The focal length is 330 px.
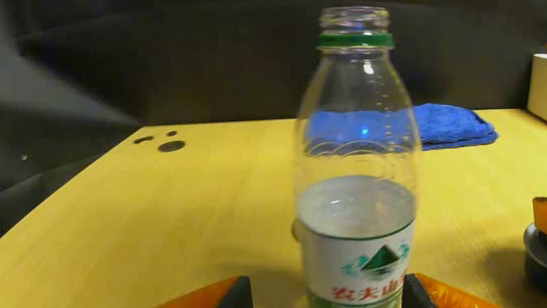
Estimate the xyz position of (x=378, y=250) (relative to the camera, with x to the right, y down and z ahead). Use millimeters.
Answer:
(46, 51, 134)

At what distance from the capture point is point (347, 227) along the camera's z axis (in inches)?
5.22

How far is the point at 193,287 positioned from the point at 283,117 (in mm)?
453

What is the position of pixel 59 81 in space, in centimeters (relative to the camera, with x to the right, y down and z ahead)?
(-49.1, -16.9, 58.5)

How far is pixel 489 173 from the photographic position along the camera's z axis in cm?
36.6

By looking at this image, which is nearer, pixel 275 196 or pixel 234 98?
pixel 275 196

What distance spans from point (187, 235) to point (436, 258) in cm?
25.1

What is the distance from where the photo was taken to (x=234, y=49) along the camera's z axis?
21.92 inches

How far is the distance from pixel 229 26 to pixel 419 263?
510mm

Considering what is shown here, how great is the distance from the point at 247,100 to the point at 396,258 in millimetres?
528

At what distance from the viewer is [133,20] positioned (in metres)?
0.520

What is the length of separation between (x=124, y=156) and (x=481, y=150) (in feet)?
2.039

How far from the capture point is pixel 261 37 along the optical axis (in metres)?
0.540

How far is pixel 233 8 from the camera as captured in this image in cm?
50.8

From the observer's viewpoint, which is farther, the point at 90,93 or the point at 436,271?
the point at 90,93

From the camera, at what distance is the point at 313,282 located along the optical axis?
6.35 inches

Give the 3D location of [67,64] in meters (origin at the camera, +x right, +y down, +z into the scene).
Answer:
(-0.461, -0.205, 0.568)

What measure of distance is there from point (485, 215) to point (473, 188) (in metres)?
0.063

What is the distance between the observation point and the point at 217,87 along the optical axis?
23.92 inches

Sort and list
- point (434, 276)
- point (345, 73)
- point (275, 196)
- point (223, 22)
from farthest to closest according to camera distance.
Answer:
point (223, 22) → point (275, 196) → point (434, 276) → point (345, 73)

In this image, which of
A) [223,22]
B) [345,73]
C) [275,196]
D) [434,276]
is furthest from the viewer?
[223,22]

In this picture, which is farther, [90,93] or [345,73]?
[90,93]

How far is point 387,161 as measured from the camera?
0.123m
